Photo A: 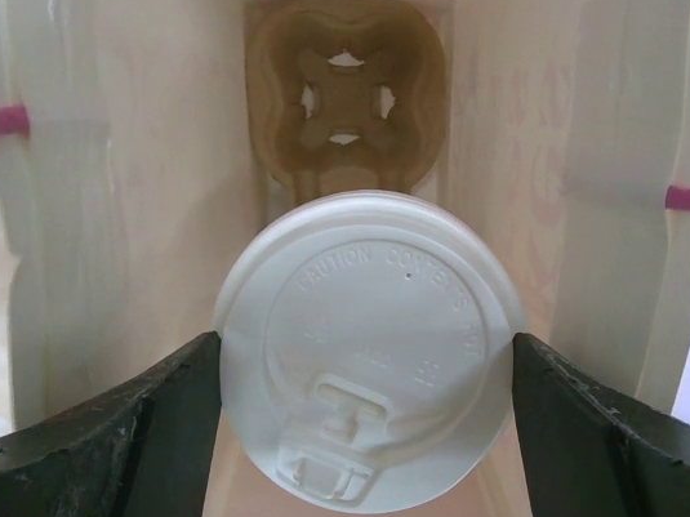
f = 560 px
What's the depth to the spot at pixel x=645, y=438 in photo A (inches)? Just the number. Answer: 3.0
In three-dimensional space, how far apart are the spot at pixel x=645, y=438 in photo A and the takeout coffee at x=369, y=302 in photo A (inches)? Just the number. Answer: 2.9
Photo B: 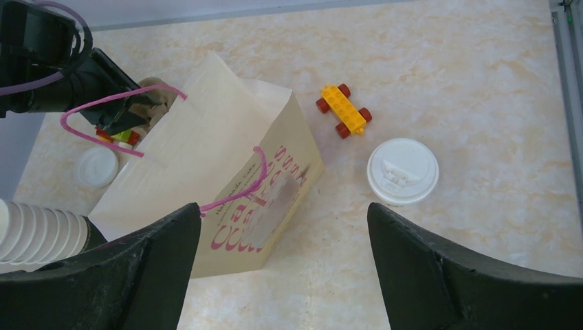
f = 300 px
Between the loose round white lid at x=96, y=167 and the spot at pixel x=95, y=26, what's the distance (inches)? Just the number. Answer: 17.5
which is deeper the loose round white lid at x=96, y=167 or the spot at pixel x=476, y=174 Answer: loose round white lid at x=96, y=167
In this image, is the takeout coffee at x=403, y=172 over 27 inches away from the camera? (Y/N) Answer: N
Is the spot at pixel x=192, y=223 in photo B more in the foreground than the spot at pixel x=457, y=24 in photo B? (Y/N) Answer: Y
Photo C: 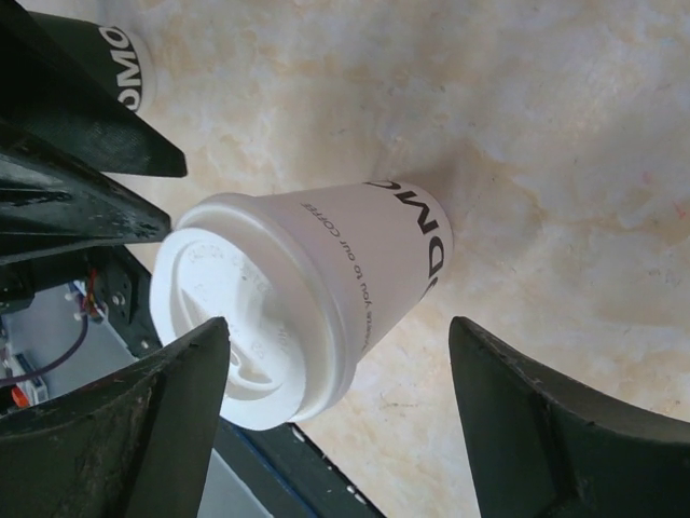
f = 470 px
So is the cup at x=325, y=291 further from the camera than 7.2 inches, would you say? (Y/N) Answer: N
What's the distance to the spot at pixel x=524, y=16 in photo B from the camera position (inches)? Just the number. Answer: 20.7
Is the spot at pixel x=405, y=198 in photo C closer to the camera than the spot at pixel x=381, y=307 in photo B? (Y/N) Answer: Y
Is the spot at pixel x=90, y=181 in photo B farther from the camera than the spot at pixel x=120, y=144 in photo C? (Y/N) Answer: Y
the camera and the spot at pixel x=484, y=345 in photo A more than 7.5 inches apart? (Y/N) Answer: N
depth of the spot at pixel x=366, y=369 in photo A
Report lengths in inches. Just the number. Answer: 5.6
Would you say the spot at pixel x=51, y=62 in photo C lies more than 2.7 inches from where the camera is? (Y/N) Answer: Y
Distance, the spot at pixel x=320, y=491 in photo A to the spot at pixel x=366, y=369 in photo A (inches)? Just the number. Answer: 1.3
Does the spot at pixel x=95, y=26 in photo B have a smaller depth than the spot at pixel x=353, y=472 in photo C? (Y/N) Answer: N
